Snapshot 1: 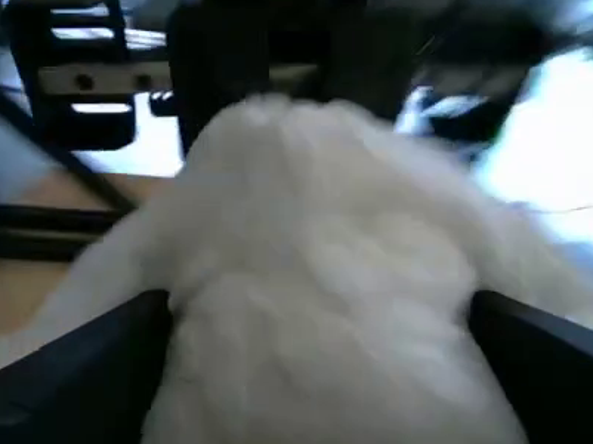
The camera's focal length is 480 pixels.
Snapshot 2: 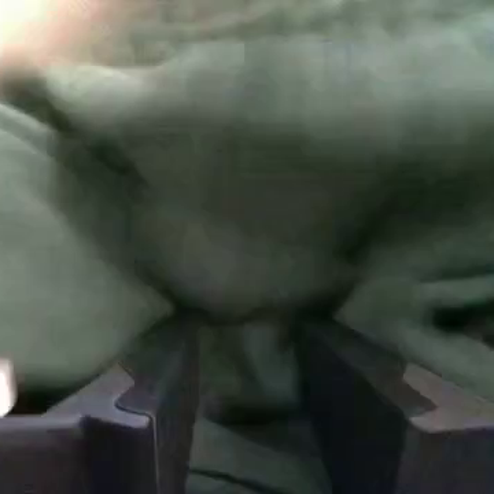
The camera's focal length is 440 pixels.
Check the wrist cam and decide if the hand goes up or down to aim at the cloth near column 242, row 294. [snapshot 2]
For the jaws to point directly at the cloth near column 242, row 294, the camera frame direction is up.
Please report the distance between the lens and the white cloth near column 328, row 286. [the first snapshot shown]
The camera depth at the white cloth near column 328, row 286 is 88 millimeters.
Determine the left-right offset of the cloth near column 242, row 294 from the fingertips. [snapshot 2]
Measured sideways from the fingers, the position of the cloth near column 242, row 294 is 2 millimeters left.
